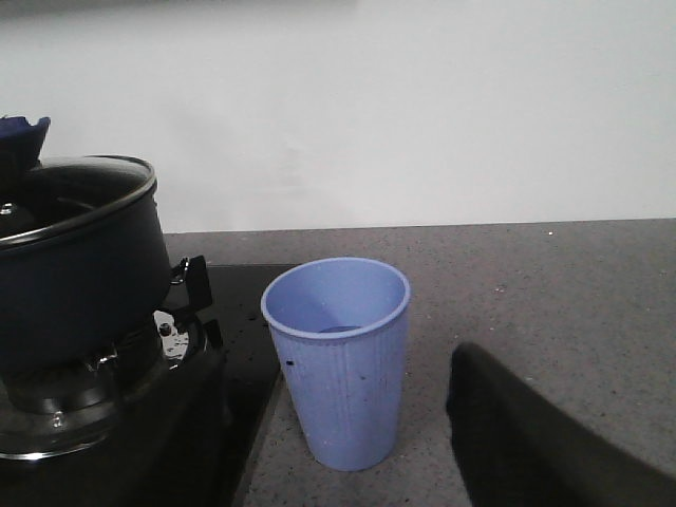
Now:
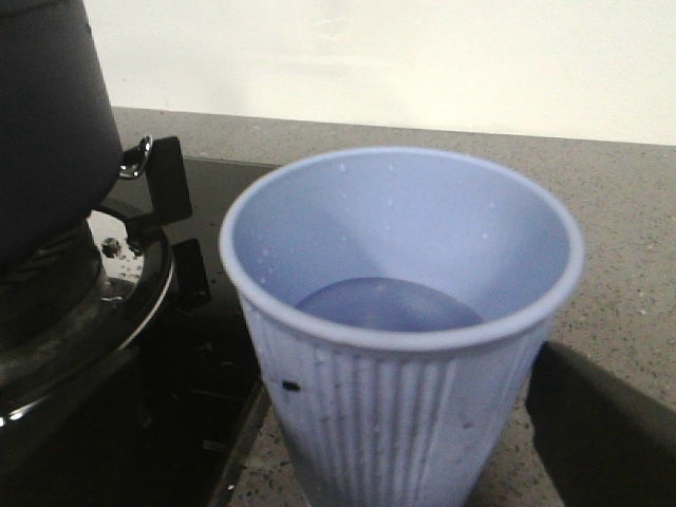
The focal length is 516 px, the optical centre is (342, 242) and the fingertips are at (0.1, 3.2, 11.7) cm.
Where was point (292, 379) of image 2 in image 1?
[290, 359]
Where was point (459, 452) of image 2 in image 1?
[364, 394]
